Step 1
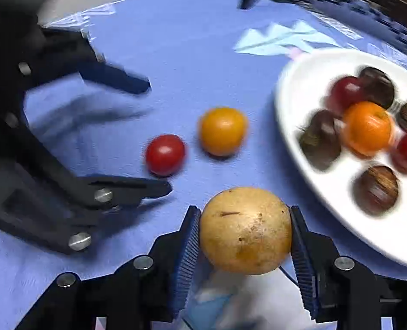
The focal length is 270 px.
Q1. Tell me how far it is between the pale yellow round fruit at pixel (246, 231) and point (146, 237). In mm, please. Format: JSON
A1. {"answer_mm": 86}

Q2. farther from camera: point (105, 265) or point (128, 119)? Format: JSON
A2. {"answer": "point (128, 119)"}

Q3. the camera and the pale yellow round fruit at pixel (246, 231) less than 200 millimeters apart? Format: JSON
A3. {"answer": true}

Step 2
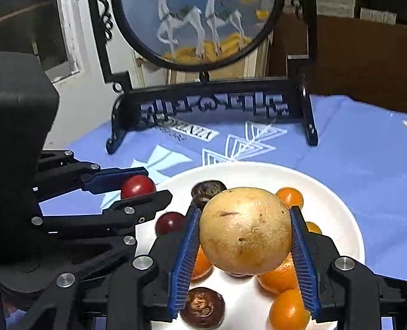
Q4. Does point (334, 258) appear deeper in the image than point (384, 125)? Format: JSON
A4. {"answer": false}

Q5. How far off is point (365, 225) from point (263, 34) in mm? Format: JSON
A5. {"answer_mm": 331}

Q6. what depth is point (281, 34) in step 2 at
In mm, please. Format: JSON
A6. {"answer_mm": 1065}

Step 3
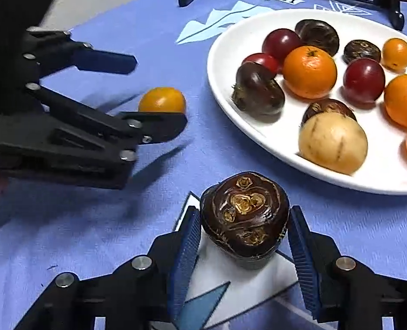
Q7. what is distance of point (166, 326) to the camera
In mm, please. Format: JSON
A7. {"answer_mm": 125}

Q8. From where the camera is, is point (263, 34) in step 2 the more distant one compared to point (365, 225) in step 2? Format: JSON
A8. {"answer": true}

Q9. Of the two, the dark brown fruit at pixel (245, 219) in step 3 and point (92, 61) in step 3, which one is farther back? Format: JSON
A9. {"answer": "point (92, 61) in step 3"}

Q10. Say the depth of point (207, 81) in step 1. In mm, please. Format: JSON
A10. {"answer_mm": 260}

